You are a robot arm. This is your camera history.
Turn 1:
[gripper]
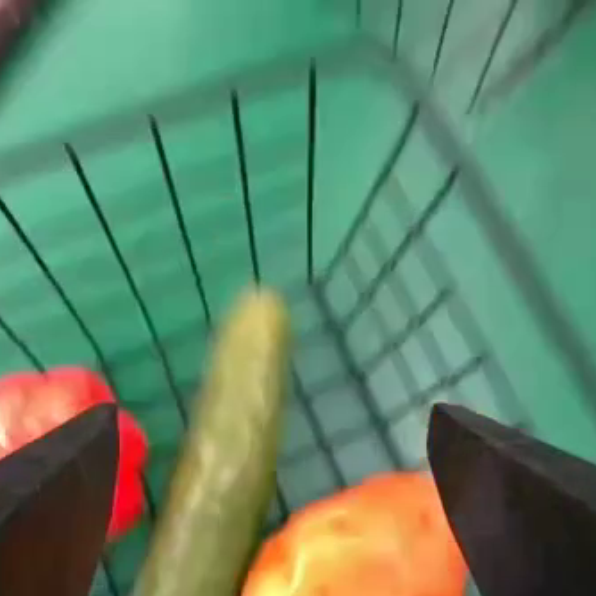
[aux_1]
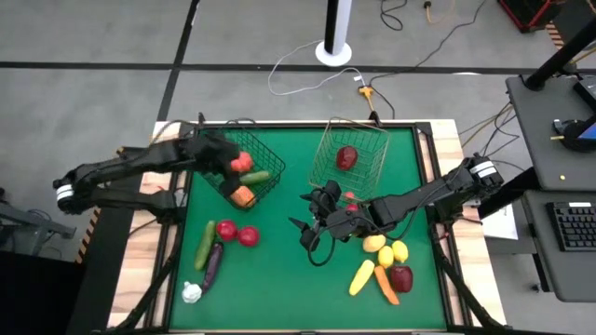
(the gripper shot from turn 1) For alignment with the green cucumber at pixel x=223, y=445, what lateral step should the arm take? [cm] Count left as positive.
1.1
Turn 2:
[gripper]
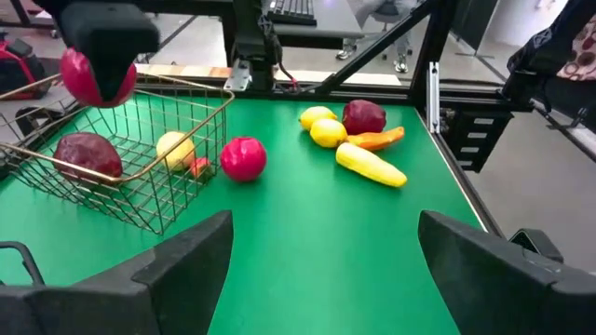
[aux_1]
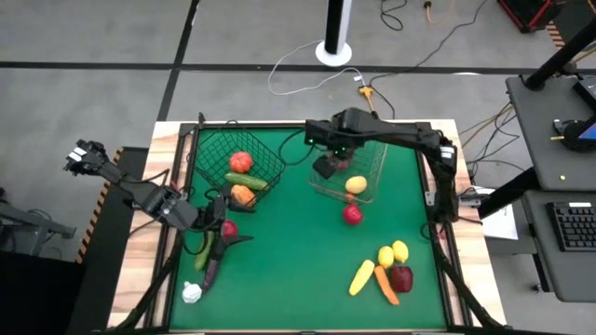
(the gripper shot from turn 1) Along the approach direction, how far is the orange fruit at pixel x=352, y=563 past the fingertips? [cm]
6.6
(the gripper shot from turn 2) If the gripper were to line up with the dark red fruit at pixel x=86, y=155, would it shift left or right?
left
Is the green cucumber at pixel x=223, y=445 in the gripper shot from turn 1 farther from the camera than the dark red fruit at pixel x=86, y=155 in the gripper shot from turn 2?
nope
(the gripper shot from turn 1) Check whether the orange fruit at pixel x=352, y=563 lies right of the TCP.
yep
